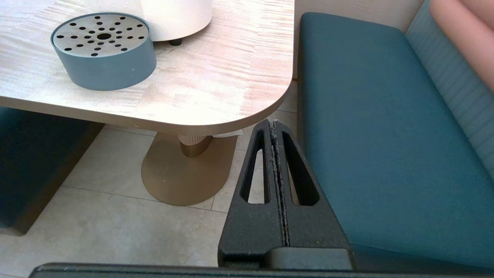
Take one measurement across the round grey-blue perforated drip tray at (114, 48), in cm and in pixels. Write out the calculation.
Actual span ≈ 10.9 cm
Opposite edges: (62, 62), (150, 39)
Span in the image = √((150 - 62)² + (62 - 39)²) = 91 px
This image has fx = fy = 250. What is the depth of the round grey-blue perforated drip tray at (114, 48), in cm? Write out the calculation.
Depth = focal length · actual span / span in the image = 250 · 10.9 / 91 = 29.9 cm
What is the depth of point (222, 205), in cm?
100.3
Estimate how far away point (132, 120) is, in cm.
30.5
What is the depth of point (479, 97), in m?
0.82
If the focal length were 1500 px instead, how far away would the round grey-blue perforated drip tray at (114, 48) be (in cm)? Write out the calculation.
Depth = focal length · actual span / span in the image = 1500 · 10.9 / 91 = 179.7 cm
